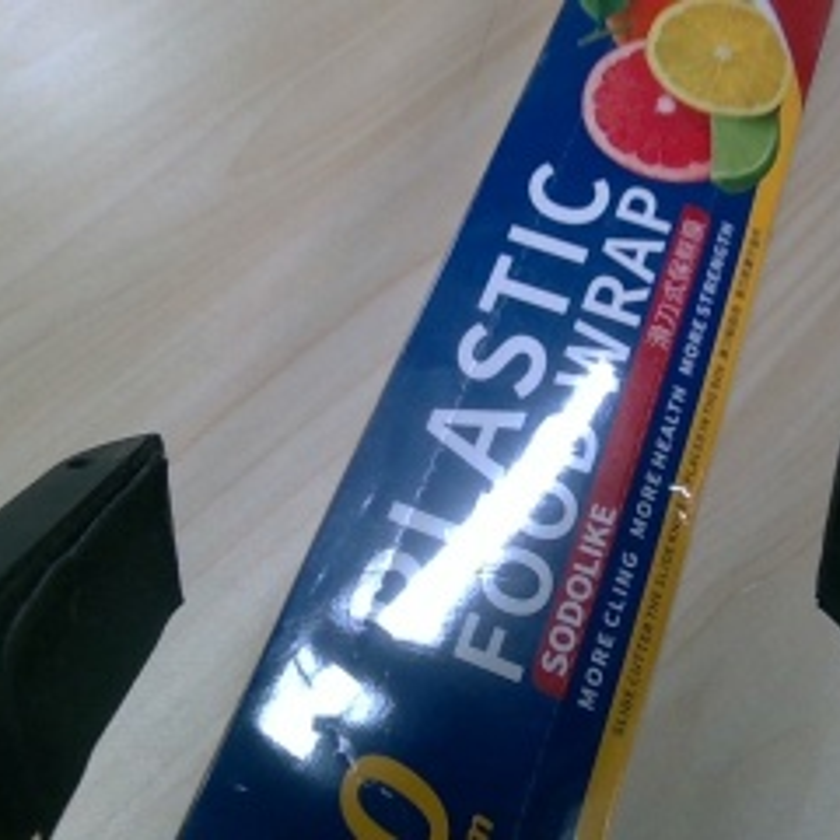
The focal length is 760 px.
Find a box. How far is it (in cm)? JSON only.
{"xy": [435, 722], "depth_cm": 9.9}
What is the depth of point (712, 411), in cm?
11.8
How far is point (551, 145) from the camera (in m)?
0.133
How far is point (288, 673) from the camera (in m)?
0.101
